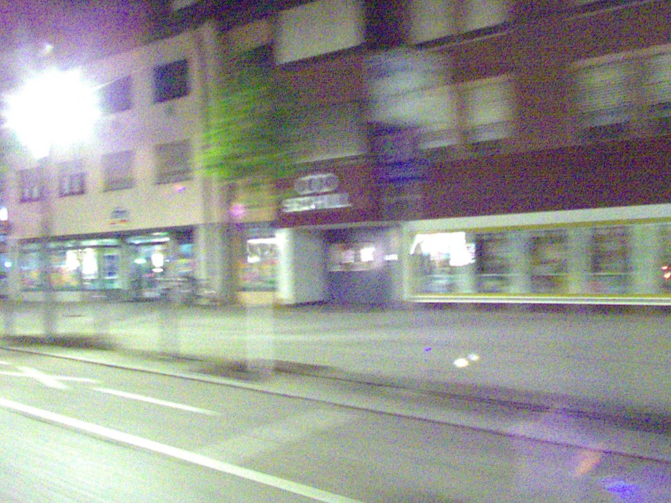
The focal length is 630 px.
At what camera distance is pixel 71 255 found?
26.0 m

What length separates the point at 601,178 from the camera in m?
14.5

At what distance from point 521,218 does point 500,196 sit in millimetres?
715

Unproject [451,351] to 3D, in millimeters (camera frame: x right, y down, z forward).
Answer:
(1906, 1609, 10510)

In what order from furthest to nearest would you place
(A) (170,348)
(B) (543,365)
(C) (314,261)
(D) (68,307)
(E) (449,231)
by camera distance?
1. (D) (68,307)
2. (C) (314,261)
3. (E) (449,231)
4. (A) (170,348)
5. (B) (543,365)

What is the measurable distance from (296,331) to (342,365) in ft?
15.6

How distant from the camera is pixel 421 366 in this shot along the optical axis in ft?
29.2

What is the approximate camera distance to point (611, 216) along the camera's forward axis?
14459 millimetres

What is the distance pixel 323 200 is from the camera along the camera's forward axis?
1703 centimetres

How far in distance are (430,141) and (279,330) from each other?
6.53 meters

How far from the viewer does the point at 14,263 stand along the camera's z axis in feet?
87.0

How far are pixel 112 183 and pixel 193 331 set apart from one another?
445 inches

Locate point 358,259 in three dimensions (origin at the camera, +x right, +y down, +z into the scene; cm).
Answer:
(69, 25, 2000)

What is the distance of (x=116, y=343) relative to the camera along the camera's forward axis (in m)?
11.9

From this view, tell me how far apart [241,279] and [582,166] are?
36.7 feet

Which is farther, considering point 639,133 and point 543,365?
point 639,133

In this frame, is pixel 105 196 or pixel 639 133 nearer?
pixel 639 133

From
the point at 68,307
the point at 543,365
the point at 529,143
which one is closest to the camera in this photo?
the point at 543,365

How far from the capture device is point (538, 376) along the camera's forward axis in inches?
318

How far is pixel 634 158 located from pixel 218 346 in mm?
9771

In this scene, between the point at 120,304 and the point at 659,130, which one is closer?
the point at 659,130

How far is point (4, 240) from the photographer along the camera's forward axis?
93.0ft

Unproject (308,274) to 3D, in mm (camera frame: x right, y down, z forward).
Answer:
(-859, 724, 19968)
